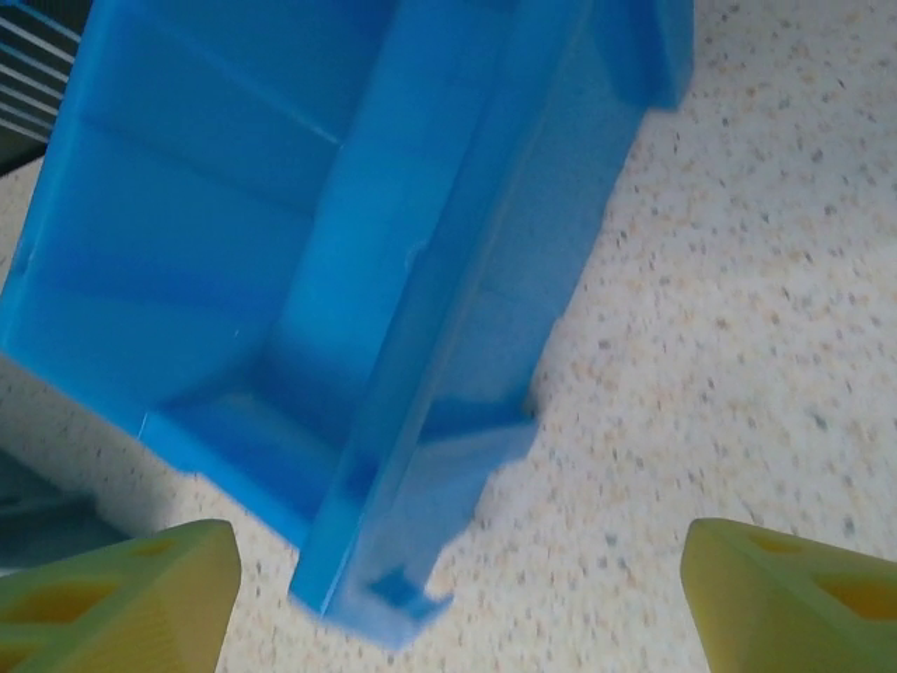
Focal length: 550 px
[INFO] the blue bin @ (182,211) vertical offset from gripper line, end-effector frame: Up: 2.6 cm.
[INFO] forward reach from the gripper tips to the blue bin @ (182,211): 13.5 cm.
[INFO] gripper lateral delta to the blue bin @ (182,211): Left: 10.1 cm.
